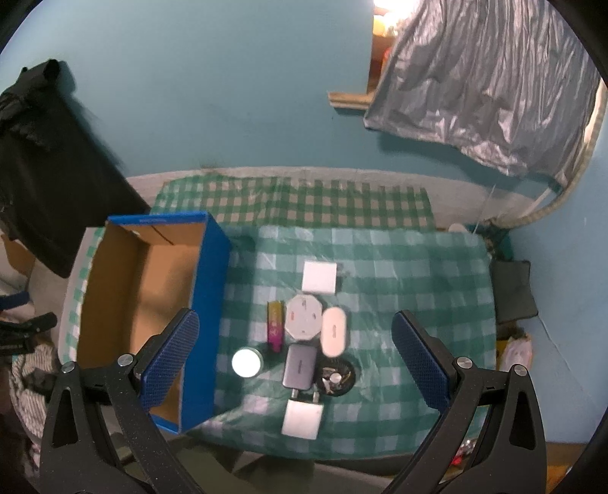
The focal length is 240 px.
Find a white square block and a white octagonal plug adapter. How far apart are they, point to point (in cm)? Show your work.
White square block: pixel (320, 278), depth ≈ 35.0 cm
White octagonal plug adapter: pixel (303, 319), depth ≈ 33.2 cm
Difference across the image ≈ 6.3 cm
Depth difference = 35.0 − 33.2 = 1.8 cm
Straight-line distance = √(difference across the image² + depth difference²) = √(6.3² + 1.8²) = 6.6 cm
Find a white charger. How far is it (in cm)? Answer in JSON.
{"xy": [302, 418], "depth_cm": 26.3}
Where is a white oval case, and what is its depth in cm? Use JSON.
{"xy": [334, 331], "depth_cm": 31.6}
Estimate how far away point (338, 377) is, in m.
0.28
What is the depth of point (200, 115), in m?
0.64
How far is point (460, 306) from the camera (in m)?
0.33
